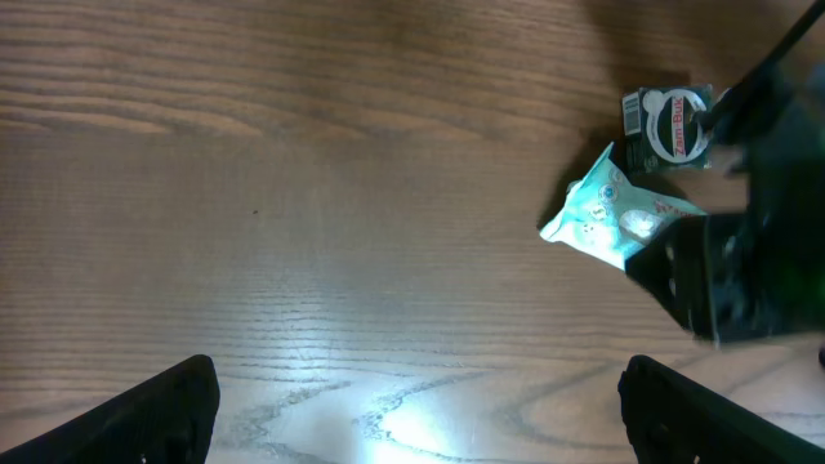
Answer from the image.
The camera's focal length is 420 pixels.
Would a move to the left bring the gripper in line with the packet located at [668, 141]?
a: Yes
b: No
b: No
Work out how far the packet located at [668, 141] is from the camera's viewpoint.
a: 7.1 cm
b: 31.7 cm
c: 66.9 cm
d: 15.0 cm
b: 31.7 cm
